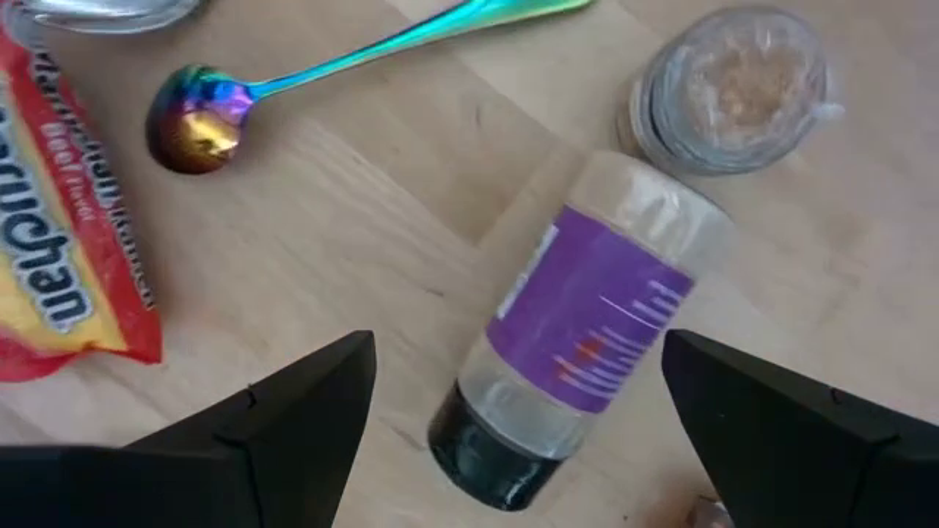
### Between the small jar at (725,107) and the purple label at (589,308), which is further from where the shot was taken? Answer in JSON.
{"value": "purple label"}

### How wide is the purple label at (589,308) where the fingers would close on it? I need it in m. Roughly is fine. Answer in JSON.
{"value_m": 0.04}

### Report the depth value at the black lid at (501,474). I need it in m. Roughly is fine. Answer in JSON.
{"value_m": 0.15}

